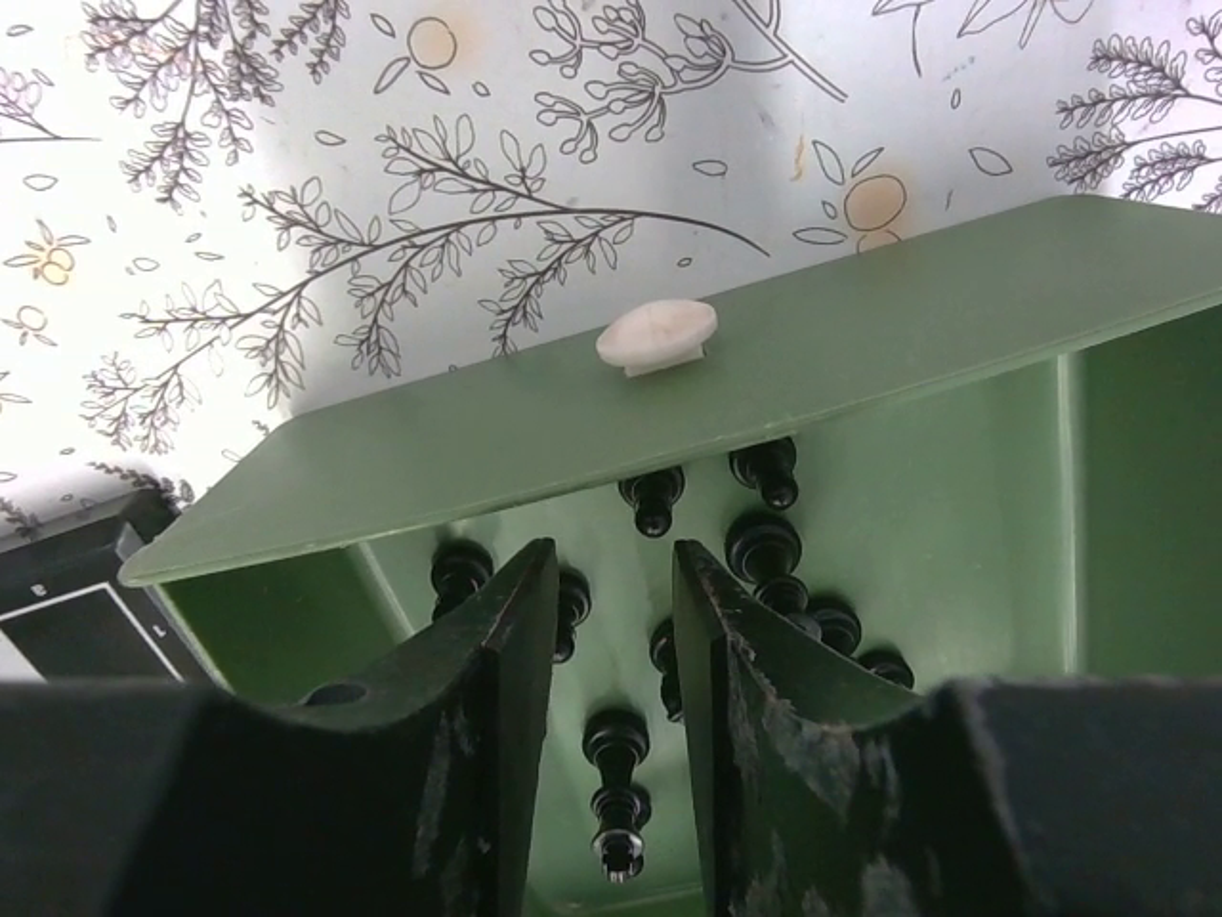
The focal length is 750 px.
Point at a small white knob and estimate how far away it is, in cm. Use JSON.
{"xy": [659, 335], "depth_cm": 12.3}
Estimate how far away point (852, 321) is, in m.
0.126
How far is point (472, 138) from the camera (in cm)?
14.9
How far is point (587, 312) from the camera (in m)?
0.165
